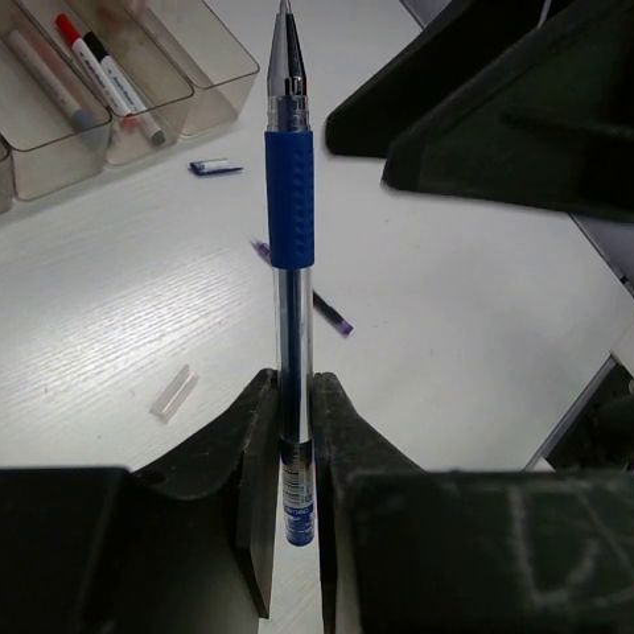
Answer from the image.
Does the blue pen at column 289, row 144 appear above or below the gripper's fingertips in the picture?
above

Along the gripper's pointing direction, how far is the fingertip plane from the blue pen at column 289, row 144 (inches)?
0.5 in

